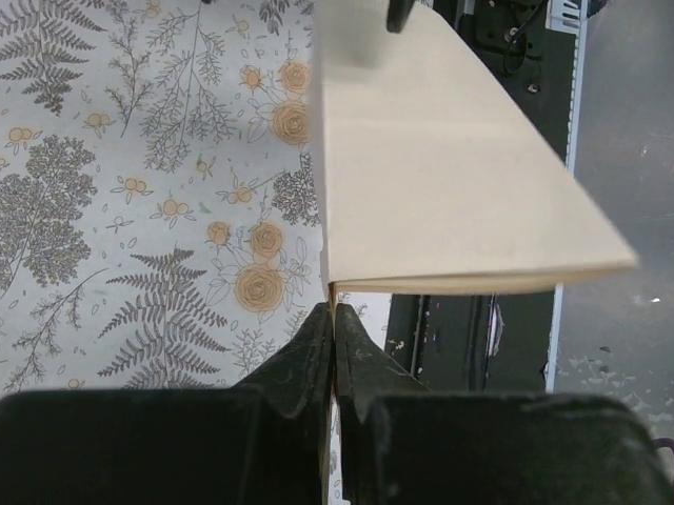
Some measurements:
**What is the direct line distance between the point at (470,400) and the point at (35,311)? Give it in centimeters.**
approximately 40.2 centimetres

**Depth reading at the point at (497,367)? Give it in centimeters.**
approximately 39.9 centimetres

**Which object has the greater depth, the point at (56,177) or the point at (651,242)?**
the point at (651,242)

